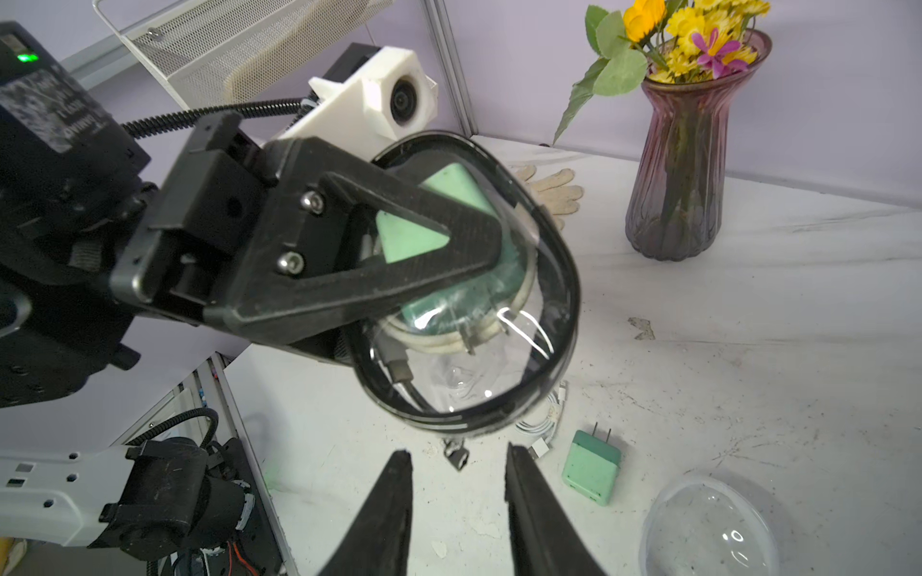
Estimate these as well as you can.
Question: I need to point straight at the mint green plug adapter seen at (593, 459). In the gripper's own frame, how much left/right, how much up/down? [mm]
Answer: 125 mm to the right; 179 mm down

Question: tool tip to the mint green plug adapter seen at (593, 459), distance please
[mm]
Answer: 257 mm

